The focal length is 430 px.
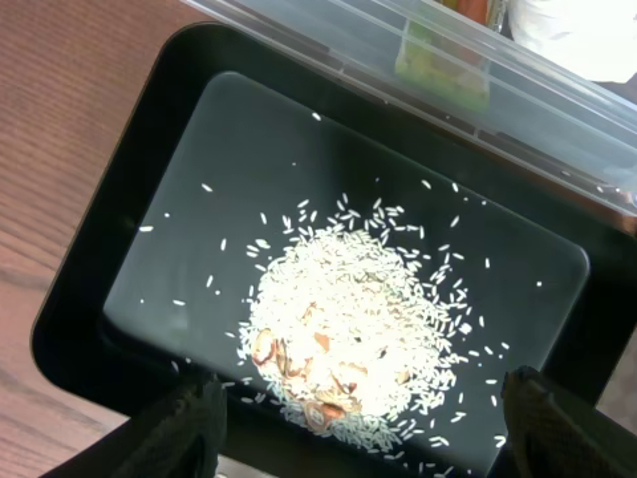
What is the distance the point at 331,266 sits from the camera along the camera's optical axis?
0.243 m

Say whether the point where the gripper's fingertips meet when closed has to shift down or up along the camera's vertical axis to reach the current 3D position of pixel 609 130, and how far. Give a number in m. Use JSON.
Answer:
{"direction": "up", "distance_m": 0.076}

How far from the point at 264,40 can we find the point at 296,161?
2.59 inches

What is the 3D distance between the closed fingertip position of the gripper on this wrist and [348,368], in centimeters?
15.0

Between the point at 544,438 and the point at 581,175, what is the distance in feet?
0.682

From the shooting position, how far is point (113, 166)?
215mm

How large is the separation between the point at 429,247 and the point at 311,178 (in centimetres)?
7.8

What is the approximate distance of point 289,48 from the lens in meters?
0.234

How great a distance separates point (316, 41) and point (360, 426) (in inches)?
8.59

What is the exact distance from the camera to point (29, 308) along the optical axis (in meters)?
0.252

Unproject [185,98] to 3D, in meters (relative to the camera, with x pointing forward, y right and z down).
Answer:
(0.234, -0.070, -0.074)

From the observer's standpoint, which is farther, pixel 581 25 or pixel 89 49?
pixel 89 49

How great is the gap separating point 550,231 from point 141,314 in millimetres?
239

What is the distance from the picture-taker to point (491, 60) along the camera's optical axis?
0.143 m

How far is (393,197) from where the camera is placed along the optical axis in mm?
242

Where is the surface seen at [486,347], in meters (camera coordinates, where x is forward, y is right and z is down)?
(0.247, 0.100, 0.064)

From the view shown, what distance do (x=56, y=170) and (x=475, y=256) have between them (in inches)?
9.37

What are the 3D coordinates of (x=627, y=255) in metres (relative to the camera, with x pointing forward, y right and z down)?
(0.218, 0.168, 0.009)

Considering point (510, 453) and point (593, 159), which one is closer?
point (593, 159)

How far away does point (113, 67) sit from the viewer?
0.243m

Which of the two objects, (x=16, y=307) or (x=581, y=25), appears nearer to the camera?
(x=581, y=25)

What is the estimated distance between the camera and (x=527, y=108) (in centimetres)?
18.4

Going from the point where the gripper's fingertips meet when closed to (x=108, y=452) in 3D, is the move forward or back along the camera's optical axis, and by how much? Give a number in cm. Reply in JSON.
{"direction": "back", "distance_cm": 3.2}

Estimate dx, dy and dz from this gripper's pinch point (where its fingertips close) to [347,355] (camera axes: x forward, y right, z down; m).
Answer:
(0.145, 0.008, 0.031)

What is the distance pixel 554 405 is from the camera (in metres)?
0.070
